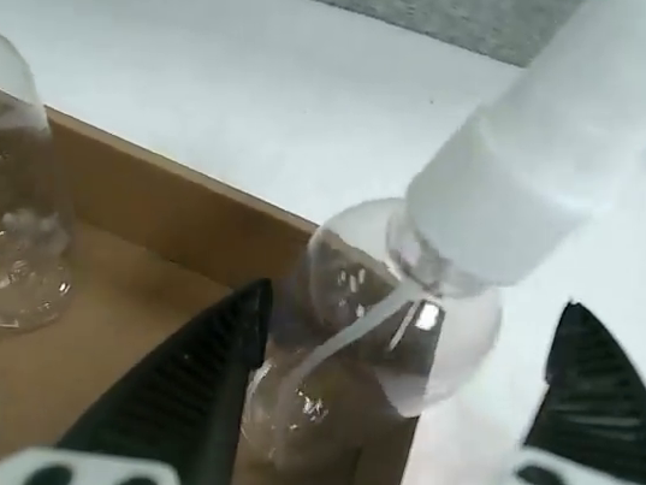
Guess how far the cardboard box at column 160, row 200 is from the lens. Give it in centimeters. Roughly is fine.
19 cm.
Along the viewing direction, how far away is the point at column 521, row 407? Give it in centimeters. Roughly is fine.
21 cm, roughly.
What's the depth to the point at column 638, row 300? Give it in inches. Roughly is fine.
10 in or so.
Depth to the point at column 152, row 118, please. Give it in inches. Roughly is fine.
10 in or so.
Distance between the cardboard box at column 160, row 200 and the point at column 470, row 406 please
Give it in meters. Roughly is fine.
roughly 0.14 m
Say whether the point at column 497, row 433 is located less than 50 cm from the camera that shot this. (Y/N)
Y.
